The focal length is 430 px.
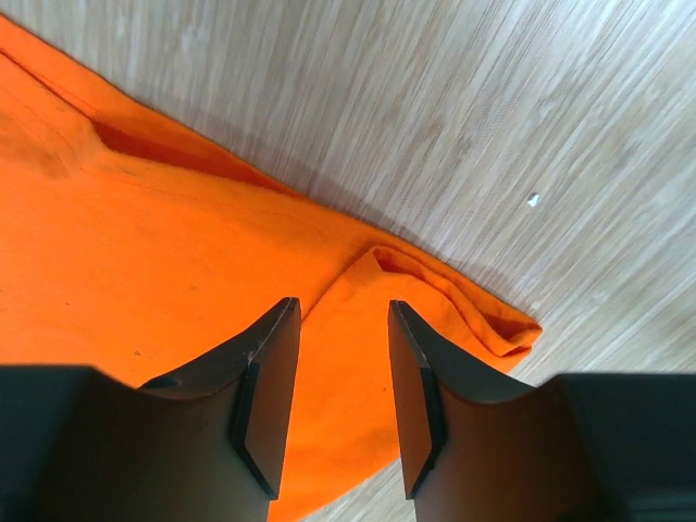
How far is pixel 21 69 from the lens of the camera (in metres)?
0.162

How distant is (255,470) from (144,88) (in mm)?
144

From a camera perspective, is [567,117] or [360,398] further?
[360,398]

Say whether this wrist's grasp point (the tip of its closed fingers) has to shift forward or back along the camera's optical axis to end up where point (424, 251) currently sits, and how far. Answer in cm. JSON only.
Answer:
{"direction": "forward", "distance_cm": 2.7}

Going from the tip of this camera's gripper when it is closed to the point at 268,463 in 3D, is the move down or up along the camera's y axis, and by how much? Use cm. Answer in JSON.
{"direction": "down", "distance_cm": 2.8}

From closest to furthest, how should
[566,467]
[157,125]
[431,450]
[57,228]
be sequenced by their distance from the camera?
[566,467] → [431,450] → [157,125] → [57,228]

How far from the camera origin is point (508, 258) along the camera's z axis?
0.176 metres

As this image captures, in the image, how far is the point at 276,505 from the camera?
1.007 ft

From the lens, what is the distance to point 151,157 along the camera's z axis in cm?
17.1

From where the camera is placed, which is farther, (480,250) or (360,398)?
(360,398)

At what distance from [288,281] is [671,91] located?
0.159 m

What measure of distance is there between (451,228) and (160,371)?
0.188 m

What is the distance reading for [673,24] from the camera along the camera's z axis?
0.410 ft

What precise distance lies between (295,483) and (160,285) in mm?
167

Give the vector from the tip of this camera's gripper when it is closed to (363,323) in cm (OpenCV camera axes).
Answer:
(0.9, 1.2, 5.1)

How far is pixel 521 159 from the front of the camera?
0.153m

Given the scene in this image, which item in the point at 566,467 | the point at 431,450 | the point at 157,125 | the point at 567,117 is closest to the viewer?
the point at 566,467

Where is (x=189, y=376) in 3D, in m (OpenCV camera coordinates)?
(-0.030, 0.022, 0.080)

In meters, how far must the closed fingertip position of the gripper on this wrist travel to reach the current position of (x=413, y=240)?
0.049

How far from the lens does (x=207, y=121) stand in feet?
0.536

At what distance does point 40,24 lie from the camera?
0.154m

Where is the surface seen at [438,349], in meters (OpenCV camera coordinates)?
(0.021, 0.021, 0.099)

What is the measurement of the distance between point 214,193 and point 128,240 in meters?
0.070

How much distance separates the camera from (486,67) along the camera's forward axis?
13.9cm

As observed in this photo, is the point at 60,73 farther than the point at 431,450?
Yes

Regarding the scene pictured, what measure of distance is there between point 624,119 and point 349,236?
105mm

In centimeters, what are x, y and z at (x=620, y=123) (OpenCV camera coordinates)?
(9.1, -4.6, 14.2)
